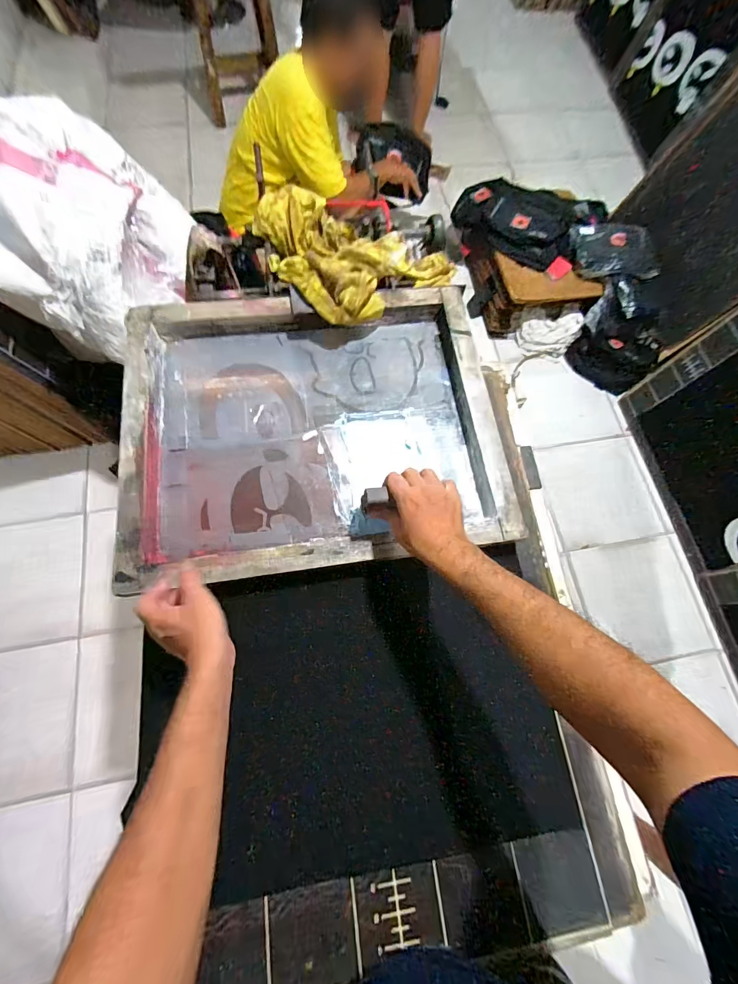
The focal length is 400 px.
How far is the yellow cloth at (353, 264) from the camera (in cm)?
75.6
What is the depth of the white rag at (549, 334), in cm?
163.5
